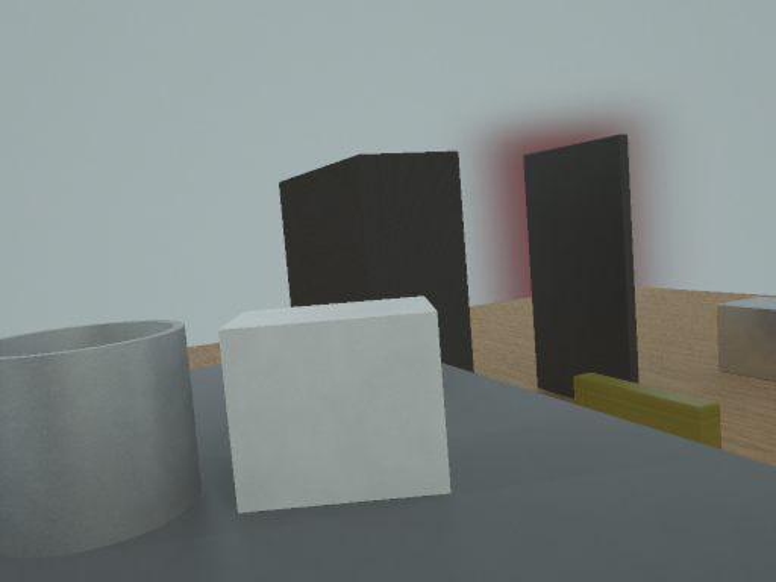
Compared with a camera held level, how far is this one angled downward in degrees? around 6 degrees
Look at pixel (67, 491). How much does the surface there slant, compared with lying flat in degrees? around 89 degrees
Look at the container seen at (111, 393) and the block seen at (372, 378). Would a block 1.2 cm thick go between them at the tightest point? yes
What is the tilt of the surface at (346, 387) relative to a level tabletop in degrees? around 90 degrees
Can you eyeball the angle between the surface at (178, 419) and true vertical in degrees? around 1 degree
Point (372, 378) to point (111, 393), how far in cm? around 10.0 cm
